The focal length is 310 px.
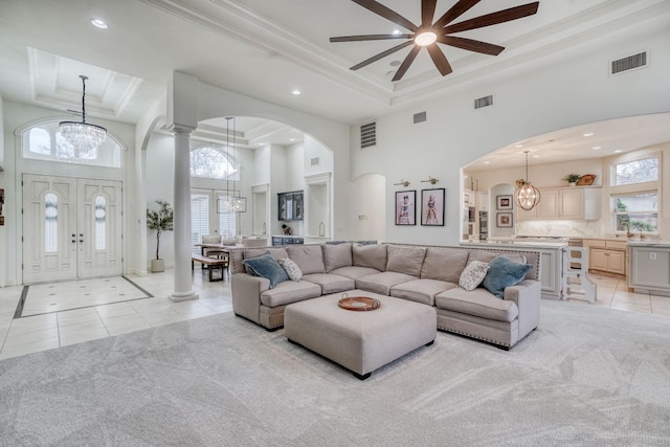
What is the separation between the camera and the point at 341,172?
7629mm

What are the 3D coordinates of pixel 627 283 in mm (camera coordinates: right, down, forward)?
(5444, 1110, 5797)

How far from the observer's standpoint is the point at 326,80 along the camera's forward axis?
5207mm

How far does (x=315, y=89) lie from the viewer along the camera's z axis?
5578mm

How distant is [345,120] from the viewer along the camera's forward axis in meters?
7.41

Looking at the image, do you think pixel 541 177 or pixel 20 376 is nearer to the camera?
pixel 20 376

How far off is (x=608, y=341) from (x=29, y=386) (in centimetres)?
553

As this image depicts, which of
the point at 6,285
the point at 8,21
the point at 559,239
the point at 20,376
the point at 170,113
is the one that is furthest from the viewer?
the point at 559,239

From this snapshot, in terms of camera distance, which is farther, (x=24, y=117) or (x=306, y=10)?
(x=24, y=117)

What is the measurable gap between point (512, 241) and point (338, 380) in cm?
559

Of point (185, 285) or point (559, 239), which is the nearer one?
point (185, 285)

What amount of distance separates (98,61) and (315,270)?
441cm

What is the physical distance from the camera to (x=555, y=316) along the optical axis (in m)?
4.27

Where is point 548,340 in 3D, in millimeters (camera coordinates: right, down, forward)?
(2365, 1302, 3459)

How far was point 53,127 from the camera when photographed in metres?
6.98

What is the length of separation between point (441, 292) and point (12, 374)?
4288 mm

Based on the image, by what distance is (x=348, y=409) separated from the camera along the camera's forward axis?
2.21 m

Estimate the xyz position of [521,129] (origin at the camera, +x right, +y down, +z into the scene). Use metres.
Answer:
(3.03, -1.53, 5.05)

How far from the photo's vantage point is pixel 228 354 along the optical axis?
10.3 ft

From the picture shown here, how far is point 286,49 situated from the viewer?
4430mm

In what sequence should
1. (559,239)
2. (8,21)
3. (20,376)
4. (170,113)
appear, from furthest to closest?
(559,239) → (170,113) → (8,21) → (20,376)

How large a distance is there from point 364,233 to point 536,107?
4.53 m

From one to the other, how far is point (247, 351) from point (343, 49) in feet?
14.1
